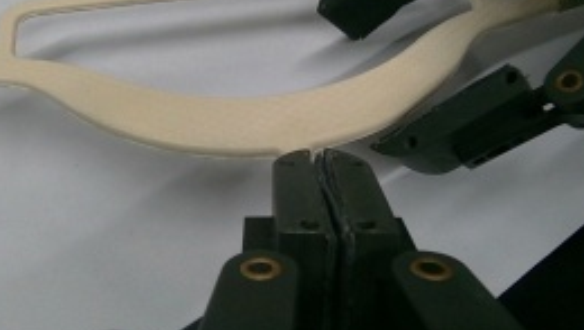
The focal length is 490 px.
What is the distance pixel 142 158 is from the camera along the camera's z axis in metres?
0.15

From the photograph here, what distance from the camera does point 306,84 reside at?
163mm

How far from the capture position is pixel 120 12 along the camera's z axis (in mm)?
170

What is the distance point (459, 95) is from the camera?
0.12 metres

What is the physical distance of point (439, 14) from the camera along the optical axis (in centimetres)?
18.1

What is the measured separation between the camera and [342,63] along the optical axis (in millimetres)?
168

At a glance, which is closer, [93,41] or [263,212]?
[263,212]

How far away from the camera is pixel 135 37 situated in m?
0.17

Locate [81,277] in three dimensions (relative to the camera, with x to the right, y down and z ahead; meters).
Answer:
(-0.057, 0.031, 0.130)

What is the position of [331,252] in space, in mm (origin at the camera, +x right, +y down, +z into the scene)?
(6, 14, 77)

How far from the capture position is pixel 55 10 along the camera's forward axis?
163 mm

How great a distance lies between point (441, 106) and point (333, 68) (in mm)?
51

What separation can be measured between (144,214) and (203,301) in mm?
31

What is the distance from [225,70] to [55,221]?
71 mm

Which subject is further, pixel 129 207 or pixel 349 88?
pixel 129 207

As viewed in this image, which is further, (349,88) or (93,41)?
(93,41)

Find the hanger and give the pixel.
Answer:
[162, 115]

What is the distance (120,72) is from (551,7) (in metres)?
0.14
